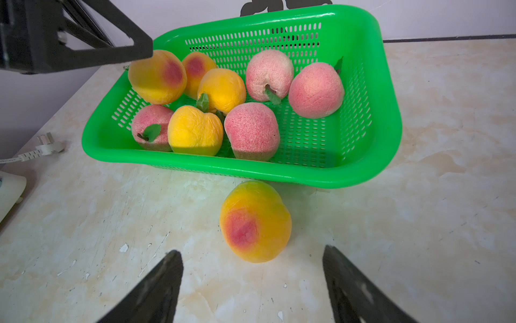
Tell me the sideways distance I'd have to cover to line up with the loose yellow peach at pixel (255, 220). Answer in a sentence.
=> The TCP must translate sideways to align with the loose yellow peach at pixel (255, 220), by 0.2 centimeters right.
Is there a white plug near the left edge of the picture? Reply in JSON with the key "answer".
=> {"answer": "yes"}
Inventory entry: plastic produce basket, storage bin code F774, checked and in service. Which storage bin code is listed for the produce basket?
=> The storage bin code listed is F774.
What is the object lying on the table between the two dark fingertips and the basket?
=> A yellow and red peach
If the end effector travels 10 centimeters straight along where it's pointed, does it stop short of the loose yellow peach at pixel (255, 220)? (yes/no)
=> no
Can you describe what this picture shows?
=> A green plastic basket holding pink and yellow peach-like fruits sits on a pale marbled surface, with one more fruit in front of it and dark gripper parts at the edges of the view.
